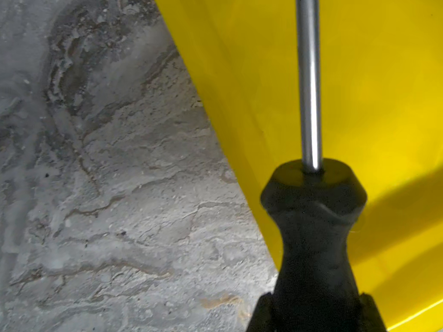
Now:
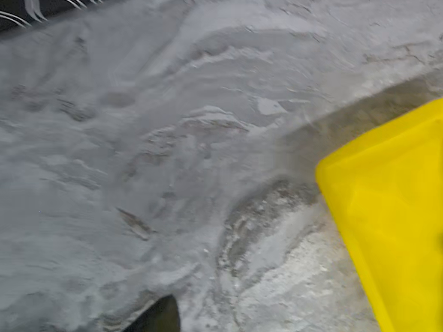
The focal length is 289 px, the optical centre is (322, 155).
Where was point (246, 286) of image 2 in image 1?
[93, 127]
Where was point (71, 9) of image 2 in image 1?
out of view
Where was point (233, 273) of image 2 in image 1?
[72, 111]
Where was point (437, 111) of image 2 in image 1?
out of view
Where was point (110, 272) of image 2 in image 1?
out of view
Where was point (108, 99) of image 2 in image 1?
out of view
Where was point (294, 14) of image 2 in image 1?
out of view
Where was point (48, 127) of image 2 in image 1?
out of view
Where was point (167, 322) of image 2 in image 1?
on the gripper
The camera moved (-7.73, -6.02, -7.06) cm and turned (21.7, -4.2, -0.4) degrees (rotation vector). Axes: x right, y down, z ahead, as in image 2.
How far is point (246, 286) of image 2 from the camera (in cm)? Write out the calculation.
In image 1: (93, 127)
Lens distortion: small, but non-square pixels can throw off triangulation
Estimated depth ≈ 28.6 cm
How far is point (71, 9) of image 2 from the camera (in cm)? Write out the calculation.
In image 1: out of view, so can't triangulate
Estimated depth ≈ 41.7 cm
